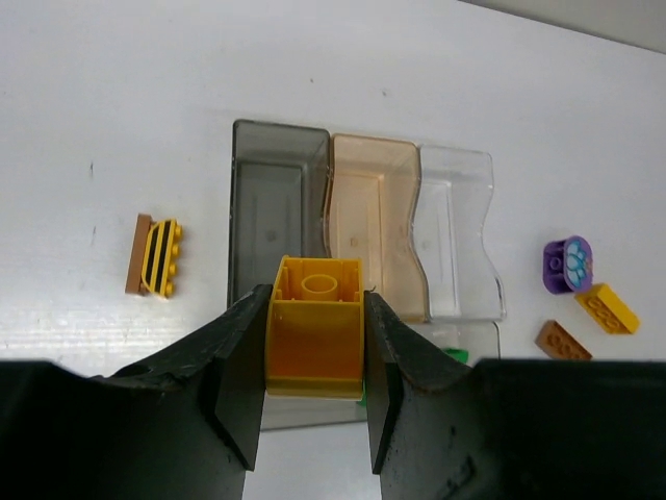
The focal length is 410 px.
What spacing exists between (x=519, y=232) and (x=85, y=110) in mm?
455

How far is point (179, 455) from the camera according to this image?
0.07 m

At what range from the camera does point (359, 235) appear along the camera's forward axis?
406 millimetres

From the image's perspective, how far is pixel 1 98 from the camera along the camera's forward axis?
13.24 inches

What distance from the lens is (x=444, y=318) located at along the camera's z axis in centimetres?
38.5

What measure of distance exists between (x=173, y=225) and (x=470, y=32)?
42.6 centimetres

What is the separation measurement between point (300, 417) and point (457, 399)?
1.122 ft

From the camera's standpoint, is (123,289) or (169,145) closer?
(123,289)

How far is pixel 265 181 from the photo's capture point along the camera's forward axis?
0.39 m

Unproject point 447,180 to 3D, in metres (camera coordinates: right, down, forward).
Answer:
(0.126, -0.080, 0.449)

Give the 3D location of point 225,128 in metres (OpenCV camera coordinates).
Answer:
(-0.102, -0.119, 0.387)

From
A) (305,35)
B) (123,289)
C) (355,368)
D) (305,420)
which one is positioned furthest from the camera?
(305,35)

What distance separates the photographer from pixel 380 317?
0.375 feet

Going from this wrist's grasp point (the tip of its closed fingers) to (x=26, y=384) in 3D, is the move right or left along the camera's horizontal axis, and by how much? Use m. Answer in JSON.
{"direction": "left", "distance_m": 0.021}

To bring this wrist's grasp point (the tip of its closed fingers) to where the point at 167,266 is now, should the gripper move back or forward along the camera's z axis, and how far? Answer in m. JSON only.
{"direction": "forward", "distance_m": 0.171}

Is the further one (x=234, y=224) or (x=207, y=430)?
(x=234, y=224)

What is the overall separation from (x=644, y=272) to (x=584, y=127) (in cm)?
20.0

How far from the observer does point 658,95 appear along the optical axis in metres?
0.58

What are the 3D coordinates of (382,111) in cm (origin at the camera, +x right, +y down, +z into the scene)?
(5.4, -15.3, 44.2)

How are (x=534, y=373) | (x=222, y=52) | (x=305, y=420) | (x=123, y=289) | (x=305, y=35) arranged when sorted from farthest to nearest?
1. (x=305, y=35)
2. (x=222, y=52)
3. (x=305, y=420)
4. (x=123, y=289)
5. (x=534, y=373)

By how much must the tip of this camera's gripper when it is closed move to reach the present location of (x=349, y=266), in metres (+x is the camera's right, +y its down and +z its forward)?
(0.012, -0.012, 0.011)

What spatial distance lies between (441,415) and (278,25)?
463 mm

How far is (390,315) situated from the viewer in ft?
0.38

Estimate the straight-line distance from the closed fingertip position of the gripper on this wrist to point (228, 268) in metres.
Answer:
0.23

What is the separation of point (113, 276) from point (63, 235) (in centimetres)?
5.1

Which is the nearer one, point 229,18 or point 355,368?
point 355,368

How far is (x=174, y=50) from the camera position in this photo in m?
0.39
